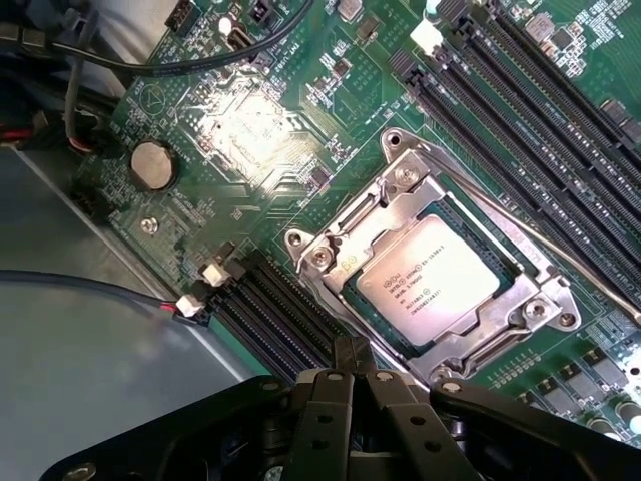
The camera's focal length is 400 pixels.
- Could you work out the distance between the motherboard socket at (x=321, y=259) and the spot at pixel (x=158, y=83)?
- My estimate is 10.0 centimetres.
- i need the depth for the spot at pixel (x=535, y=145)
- I'd say 13.6 centimetres.
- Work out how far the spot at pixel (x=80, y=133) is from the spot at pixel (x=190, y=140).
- 4.1 centimetres
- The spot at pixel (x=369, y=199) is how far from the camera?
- Close to 14.9 centimetres.
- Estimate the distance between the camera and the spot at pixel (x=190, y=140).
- It's about 16.8 centimetres away.
